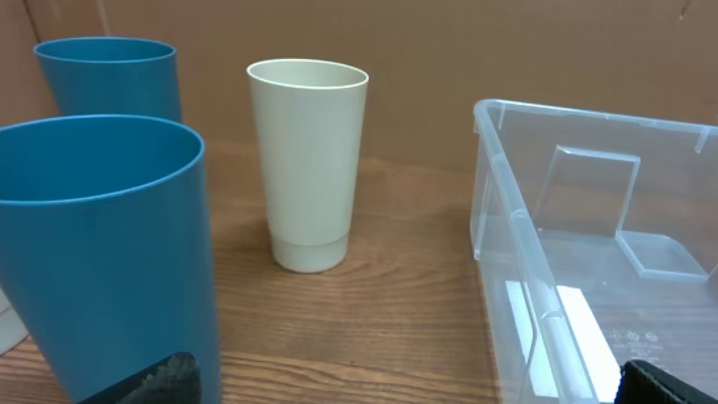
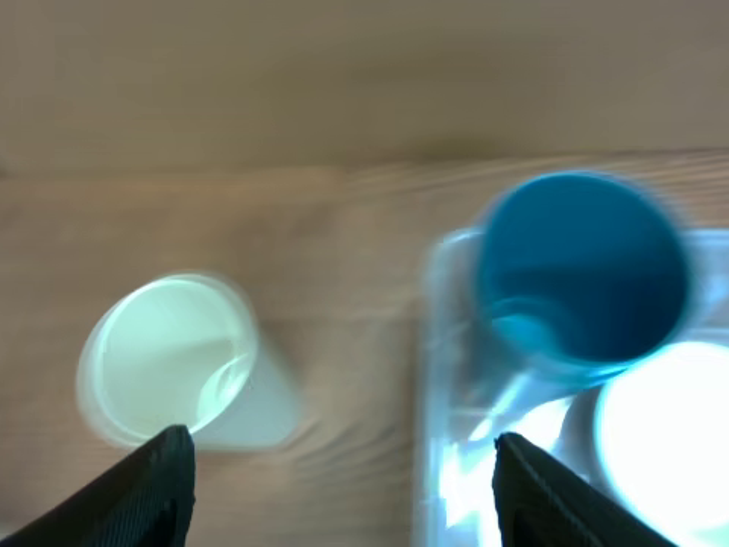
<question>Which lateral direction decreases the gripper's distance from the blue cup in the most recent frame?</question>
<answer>right</answer>
